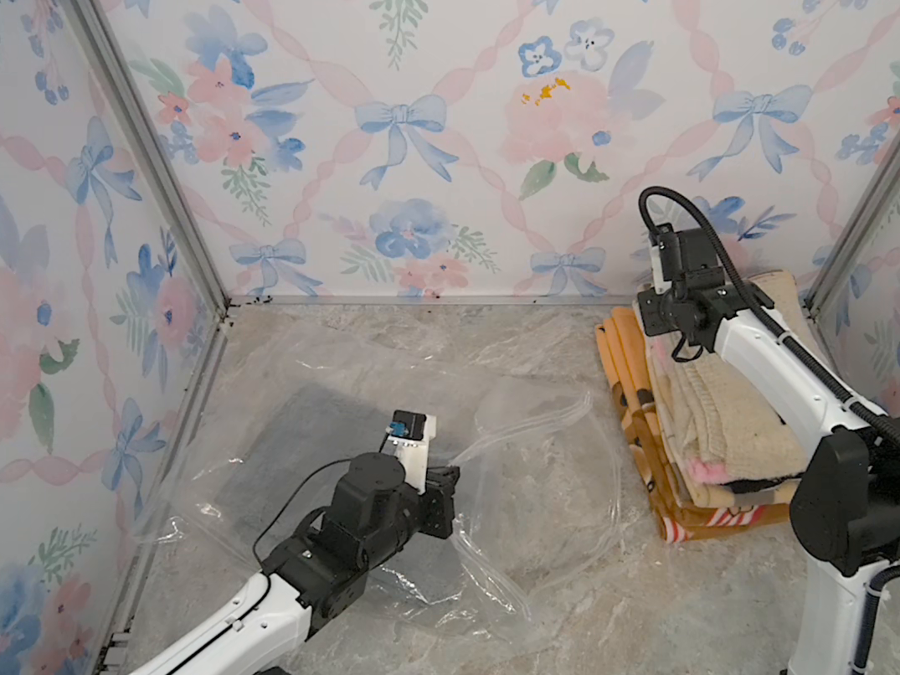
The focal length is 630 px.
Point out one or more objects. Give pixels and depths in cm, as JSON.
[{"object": "clear plastic vacuum bag", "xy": [541, 477], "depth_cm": 99.5}, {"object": "grey fleece blanket", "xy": [292, 435], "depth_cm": 98.9}]
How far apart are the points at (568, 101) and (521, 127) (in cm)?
8.5
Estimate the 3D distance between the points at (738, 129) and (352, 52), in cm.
61.0
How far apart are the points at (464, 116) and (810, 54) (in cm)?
51.3
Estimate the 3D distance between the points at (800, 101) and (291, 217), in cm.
86.3
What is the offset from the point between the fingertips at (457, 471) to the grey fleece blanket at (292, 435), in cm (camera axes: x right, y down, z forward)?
-26.8, -2.8, 17.6
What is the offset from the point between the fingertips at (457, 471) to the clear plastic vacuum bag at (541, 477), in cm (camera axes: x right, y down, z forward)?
12.6, 4.0, 18.2
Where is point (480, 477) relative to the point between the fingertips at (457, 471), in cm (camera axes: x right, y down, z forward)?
2.9, 1.8, 5.9
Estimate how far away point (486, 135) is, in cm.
101.3
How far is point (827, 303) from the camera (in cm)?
124.4
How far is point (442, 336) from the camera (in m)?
1.182
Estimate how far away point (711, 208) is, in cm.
111.4
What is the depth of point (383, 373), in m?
1.132
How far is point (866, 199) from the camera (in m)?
1.078
